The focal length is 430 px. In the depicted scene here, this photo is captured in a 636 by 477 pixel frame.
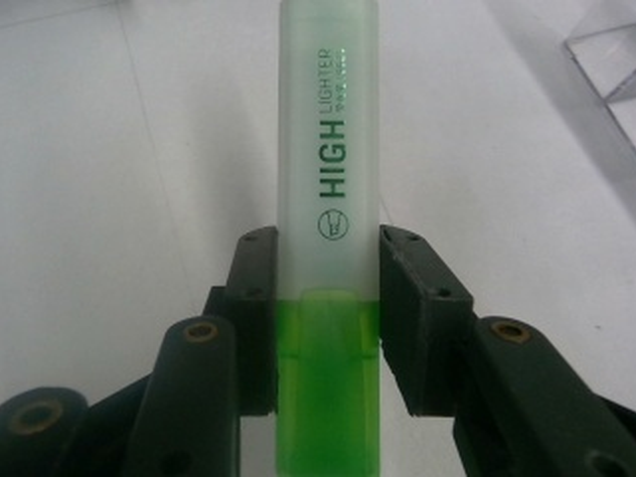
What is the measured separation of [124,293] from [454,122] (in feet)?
0.561

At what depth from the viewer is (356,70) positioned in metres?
0.089

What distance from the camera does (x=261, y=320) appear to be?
0.072 meters

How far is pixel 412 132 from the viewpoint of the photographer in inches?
8.30

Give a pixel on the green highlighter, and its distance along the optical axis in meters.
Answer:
[326,199], 0.085 meters

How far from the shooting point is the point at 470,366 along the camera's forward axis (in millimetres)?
71

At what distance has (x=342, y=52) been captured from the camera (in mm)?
89

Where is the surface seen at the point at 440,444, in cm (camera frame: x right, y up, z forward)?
(4.5, -7.7, 16.4)

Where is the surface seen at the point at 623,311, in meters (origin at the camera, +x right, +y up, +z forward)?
(0.127, -0.030, 0.188)

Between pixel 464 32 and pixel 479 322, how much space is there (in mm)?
210

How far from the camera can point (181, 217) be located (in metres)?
0.186

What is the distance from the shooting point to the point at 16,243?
176mm

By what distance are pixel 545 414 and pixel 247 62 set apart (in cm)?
20.9

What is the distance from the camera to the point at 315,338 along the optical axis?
3.14 inches

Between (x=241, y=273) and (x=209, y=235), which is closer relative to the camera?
(x=241, y=273)

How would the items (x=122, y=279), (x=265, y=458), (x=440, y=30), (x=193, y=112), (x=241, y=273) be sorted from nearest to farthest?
1. (x=241, y=273)
2. (x=265, y=458)
3. (x=122, y=279)
4. (x=193, y=112)
5. (x=440, y=30)

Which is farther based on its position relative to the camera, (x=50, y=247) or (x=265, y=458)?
(x=50, y=247)
